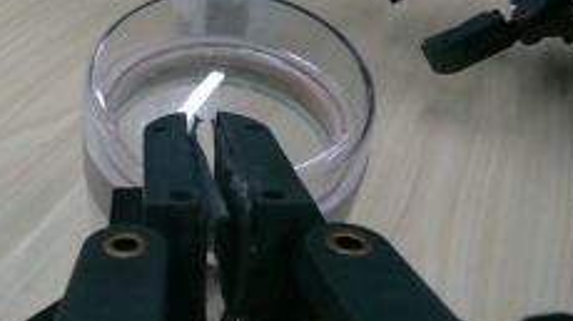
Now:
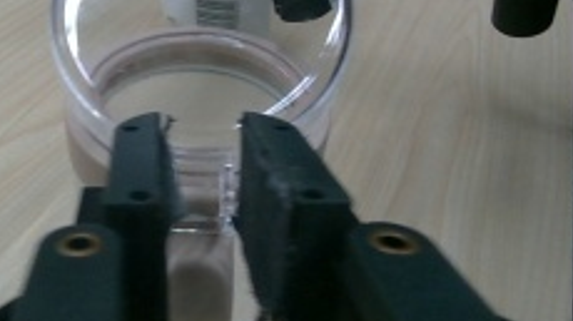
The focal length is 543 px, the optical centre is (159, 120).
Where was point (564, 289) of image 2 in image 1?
out of view
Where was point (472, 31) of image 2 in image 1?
hidden
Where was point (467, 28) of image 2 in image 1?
hidden
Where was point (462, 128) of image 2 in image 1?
[472, 144]
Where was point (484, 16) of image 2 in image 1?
hidden
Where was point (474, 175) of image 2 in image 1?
[484, 195]
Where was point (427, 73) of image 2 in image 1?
[438, 83]
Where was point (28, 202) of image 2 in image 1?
[22, 205]
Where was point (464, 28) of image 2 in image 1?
hidden
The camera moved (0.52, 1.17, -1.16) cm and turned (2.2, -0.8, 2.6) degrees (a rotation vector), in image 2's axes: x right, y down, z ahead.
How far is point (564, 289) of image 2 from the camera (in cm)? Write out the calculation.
In image 1: out of view, so can't triangulate
Depth ≈ 21.8 cm
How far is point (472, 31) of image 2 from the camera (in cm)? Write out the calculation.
In image 1: hidden, so can't triangulate
Depth ≈ 37.4 cm
